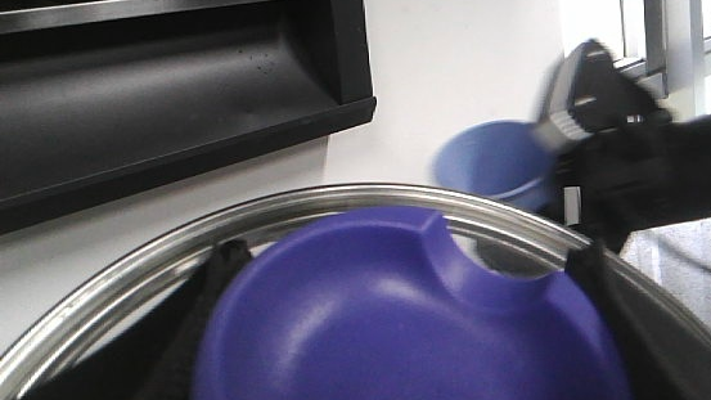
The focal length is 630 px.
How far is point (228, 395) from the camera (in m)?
0.077
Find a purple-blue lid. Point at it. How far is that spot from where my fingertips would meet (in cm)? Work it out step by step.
Where the fingertips would meet: pixel (409, 289), depth ≈ 11.6 cm
Purple-blue lid: pixel (361, 331), depth ≈ 9.1 cm
Ahead = object depth − fingertip depth = 9.1 − 11.6 = -2.5 cm
Right of the fingertips ≈ -0.7 cm
Down from the fingertips ≈ -0.1 cm
Distance = √(ahead² + right² + down²) = √((-2.5)² + (-0.7)² + (-0.1)²) = 2.6 cm
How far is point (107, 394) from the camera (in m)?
0.065
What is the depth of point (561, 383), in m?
0.087
